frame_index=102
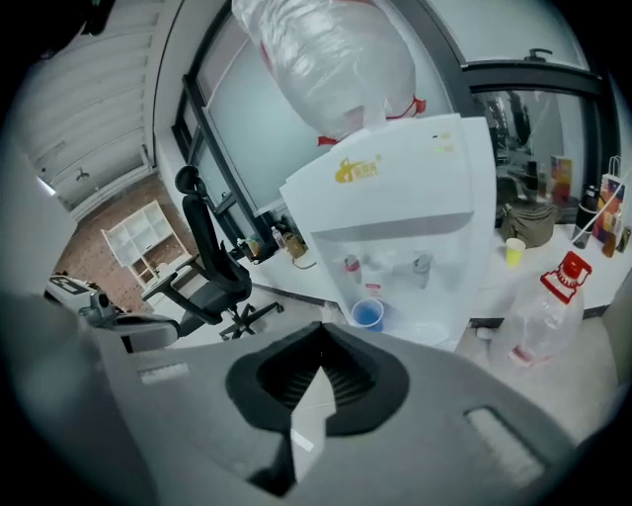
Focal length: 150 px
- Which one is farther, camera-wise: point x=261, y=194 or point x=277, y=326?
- Point x=261, y=194
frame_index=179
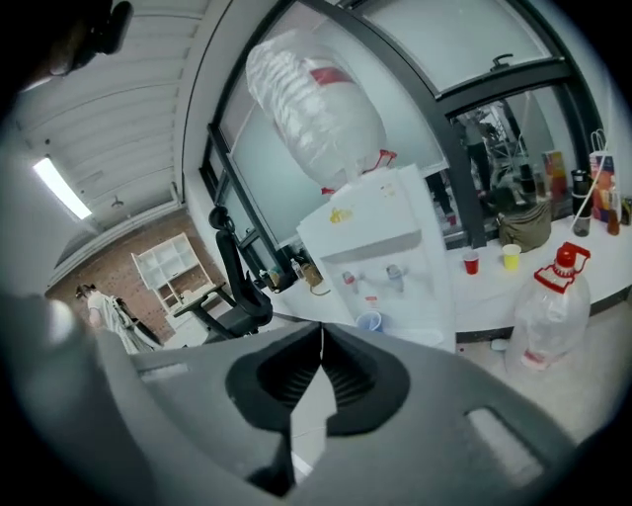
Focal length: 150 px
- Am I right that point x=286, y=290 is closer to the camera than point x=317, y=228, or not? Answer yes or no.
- No
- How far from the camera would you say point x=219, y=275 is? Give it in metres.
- 2.832 metres
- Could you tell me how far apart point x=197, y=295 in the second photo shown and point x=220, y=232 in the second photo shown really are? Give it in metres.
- 2.343 metres
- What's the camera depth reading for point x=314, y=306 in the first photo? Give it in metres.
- 1.141 metres
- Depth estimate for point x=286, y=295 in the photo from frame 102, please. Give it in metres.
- 1.386 metres
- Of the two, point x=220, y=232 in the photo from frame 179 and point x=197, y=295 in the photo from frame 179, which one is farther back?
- Point x=197, y=295 in the photo from frame 179
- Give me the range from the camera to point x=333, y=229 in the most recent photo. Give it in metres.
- 0.316 metres
